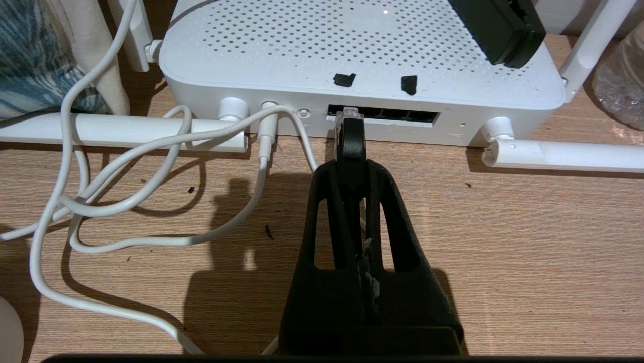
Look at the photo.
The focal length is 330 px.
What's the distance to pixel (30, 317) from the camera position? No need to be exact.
12 centimetres.
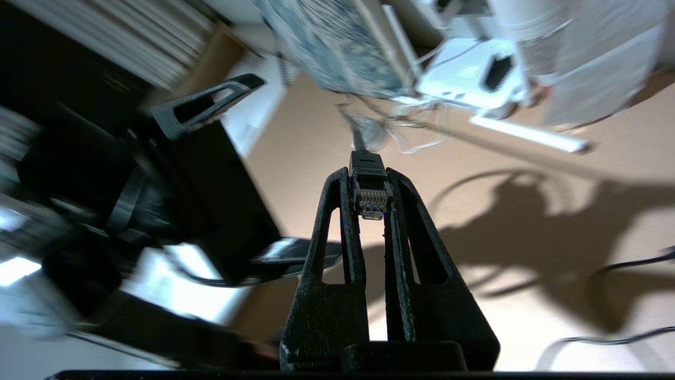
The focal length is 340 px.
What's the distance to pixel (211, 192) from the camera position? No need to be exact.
20 centimetres.
